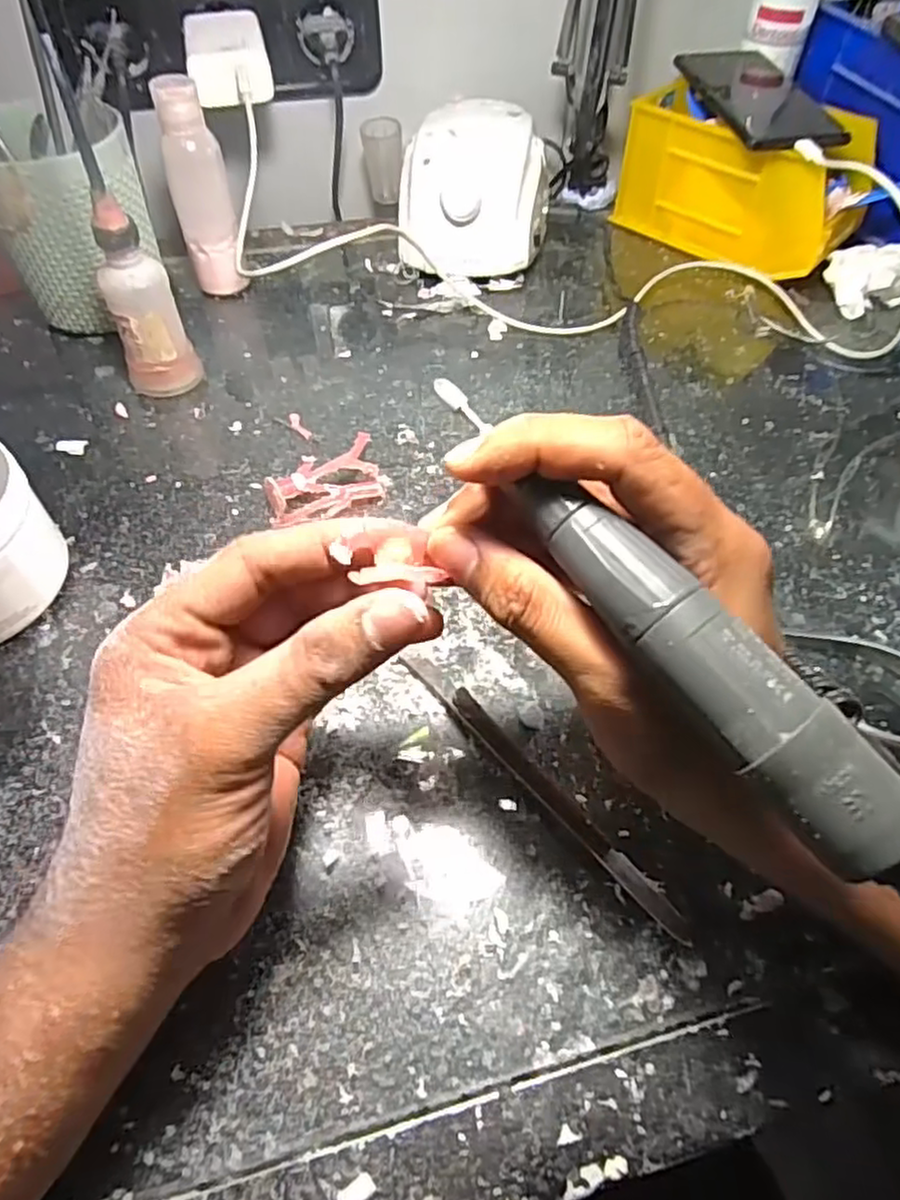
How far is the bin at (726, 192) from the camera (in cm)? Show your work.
Edges: (621, 160), (864, 210)
Real size: about 19.3 cm
Size in pixels = sqrt((864 - 621)^2 + (210 - 160)^2) = 248 px
Focal length: about 690 px
Depth = focal length * real size / size in pixels = 690 * 19.3 / 248 = 53.7 cm
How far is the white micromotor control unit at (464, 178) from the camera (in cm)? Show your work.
Edges: (473, 98), (473, 278)
Real size: about 13.5 cm
Size in pixels = 278 - 98 = 180 px
Depth = focal length * real size / size in pixels = 690 * 13.5 / 180 = 51.8 cm
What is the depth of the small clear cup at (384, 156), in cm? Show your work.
Edges: (379, 116), (390, 208)
Real size: about 7.2 cm
Size in pixels = sqrt((390 - 379)^2 + (208 - 116)^2) = 93 px
Depth = focal length * real size / size in pixels = 690 * 7.2 / 93 = 53.4 cm
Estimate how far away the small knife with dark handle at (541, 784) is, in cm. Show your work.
Edges: (409, 656), (690, 943)
Real size: about 16.5 cm
Size in pixels = sqrt((690 - 409)^2 + (943 - 656)^2) = 402 px
Depth = focal length * real size / size in pixels = 690 * 16.5 / 402 = 28.3 cm
